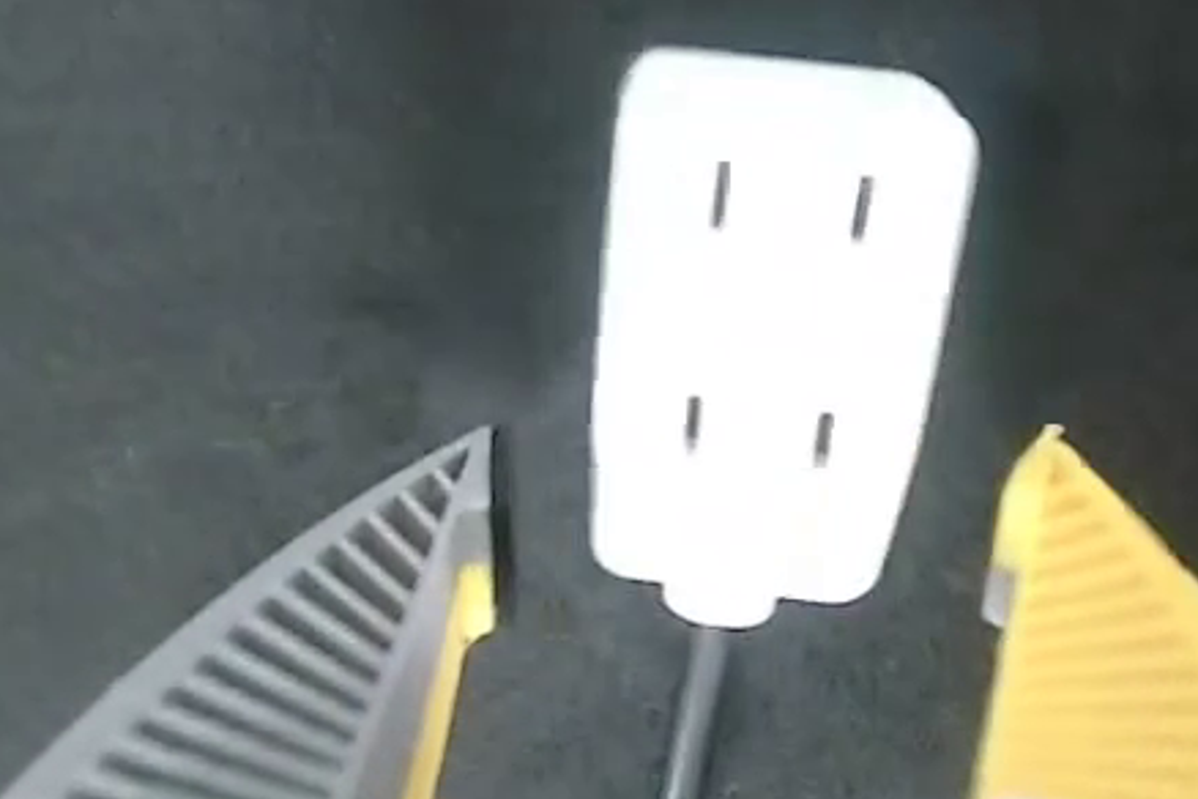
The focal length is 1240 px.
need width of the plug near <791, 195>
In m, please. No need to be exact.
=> About 0.03 metres.
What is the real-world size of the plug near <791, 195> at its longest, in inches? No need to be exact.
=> About 2 inches.
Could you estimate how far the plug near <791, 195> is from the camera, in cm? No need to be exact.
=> About 10 centimetres.
